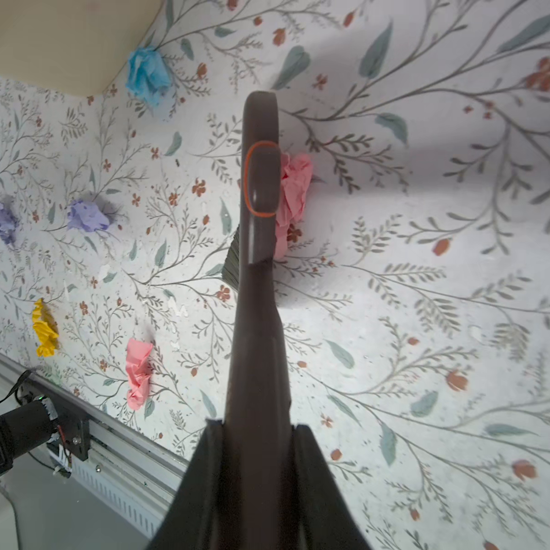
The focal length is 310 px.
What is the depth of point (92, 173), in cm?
37.7
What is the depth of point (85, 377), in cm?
43.9
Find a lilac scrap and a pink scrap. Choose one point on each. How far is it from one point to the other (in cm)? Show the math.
Lilac scrap: pixel (86, 218), depth ≈ 36.8 cm
Pink scrap: pixel (138, 367), depth ≈ 34.6 cm
Difference across the image ≈ 17.5 cm
Depth difference = 36.8 - 34.6 = 2.2 cm
Straight-line distance = sqrt(difference across the image^2 + depth difference^2) = sqrt(17.5^2 + 2.2^2) = 17.6 cm
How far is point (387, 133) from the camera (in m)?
0.200
